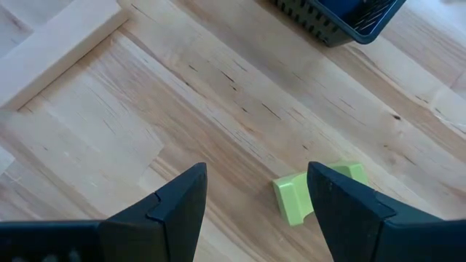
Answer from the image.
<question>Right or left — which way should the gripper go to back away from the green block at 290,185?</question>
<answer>left</answer>
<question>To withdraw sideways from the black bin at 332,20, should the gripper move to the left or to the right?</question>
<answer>left</answer>
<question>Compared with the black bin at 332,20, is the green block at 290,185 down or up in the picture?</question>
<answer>down</answer>
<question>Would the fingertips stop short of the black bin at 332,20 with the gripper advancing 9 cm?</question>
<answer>no</answer>
